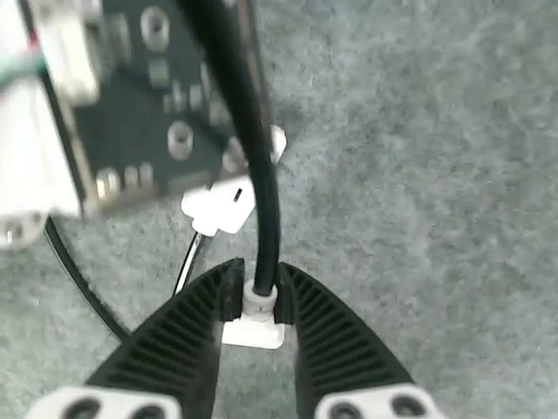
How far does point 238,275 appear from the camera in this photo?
0.12 meters

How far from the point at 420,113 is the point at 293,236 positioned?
0.08 m

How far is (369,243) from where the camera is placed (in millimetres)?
197

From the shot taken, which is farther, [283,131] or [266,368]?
[266,368]

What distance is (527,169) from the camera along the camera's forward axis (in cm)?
18.6

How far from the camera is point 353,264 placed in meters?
0.20

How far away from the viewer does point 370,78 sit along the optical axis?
0.17 metres

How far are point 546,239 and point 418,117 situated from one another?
9.1 centimetres

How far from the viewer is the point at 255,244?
0.647 ft

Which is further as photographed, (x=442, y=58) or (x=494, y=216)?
(x=494, y=216)

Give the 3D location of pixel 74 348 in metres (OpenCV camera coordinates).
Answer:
(-0.116, 0.075, 0.214)

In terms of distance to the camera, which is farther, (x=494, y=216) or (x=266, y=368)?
(x=266, y=368)

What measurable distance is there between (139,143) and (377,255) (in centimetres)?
13.7

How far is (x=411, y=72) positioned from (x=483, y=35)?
33 millimetres

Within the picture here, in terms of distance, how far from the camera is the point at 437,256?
0.20 metres

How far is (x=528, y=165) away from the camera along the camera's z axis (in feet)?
0.61

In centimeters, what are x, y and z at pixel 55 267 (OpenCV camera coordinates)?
(-11.8, 2.9, 20.0)
